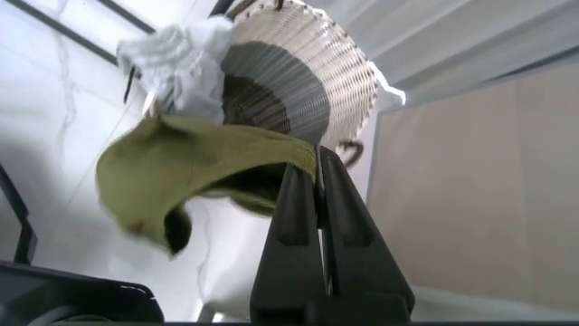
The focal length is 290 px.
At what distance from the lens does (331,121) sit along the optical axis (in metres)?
0.766

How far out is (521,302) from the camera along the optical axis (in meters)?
0.765

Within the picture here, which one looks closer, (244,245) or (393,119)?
(244,245)

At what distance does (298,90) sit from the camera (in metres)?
0.833

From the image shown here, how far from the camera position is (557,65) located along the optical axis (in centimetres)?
98.1

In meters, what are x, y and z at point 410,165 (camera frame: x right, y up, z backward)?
(0.502, -0.006, -1.189)

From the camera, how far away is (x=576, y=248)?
0.734 meters

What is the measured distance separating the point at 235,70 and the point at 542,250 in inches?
37.72

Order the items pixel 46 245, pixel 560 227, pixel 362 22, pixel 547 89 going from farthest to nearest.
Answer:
pixel 362 22
pixel 547 89
pixel 560 227
pixel 46 245

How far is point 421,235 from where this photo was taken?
1030mm

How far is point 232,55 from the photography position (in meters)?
0.692

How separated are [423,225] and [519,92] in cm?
57.8

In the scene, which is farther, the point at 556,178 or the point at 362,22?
the point at 362,22

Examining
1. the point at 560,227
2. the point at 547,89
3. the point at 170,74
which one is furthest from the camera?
the point at 547,89

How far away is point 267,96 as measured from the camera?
885 millimetres

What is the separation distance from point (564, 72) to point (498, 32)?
26.9 centimetres

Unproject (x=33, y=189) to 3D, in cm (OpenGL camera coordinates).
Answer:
(-57.2, -5.8, -64.8)

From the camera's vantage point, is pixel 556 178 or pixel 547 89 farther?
pixel 547 89

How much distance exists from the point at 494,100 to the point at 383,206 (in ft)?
1.855

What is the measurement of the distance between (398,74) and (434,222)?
758 mm

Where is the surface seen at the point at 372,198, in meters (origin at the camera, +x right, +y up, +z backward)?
(0.364, -0.149, -1.250)

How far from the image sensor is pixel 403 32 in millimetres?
1187

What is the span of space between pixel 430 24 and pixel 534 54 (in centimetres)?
42.4
